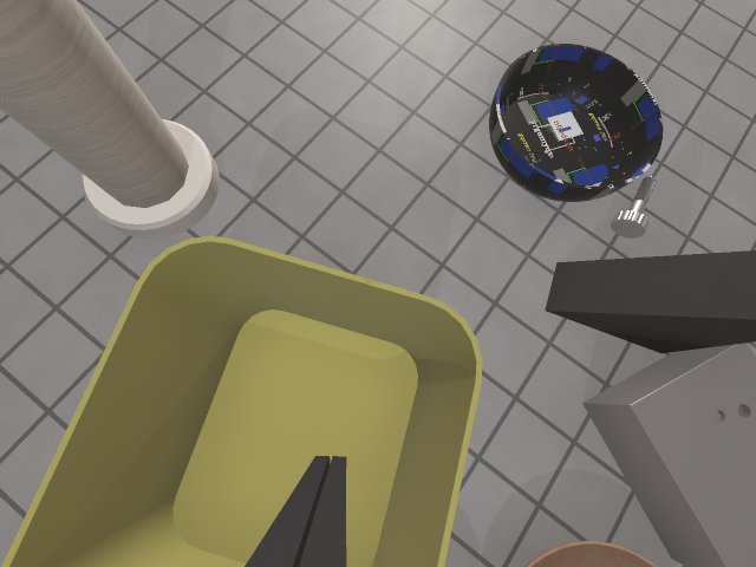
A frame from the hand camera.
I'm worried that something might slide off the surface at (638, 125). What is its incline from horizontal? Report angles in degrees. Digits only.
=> 79
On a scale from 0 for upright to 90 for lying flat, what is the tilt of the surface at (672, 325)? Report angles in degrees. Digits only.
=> 0
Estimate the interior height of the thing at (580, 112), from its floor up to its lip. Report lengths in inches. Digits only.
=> 1.5
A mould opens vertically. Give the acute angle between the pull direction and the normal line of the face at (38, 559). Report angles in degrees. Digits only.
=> 90
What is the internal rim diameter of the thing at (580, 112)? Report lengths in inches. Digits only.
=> 4.8
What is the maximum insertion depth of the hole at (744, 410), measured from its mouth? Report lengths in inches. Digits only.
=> 0.2
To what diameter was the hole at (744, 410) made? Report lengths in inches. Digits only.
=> 0.3
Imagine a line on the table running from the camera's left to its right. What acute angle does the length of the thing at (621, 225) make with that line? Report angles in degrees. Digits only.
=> 58
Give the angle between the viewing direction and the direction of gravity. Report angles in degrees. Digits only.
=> 16
